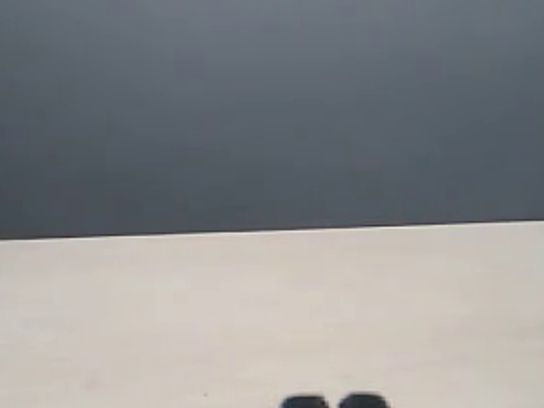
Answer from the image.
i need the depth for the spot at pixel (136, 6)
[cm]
Approximately 98.1 centimetres.
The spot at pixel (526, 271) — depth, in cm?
Somewhere near 67.3 centimetres.
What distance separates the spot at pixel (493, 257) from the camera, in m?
Approximately 0.694 metres.
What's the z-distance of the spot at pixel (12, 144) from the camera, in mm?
It's 1029 millimetres away.
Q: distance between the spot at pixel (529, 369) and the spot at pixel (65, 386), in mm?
270 millimetres or so.
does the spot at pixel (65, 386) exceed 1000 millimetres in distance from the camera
Nope
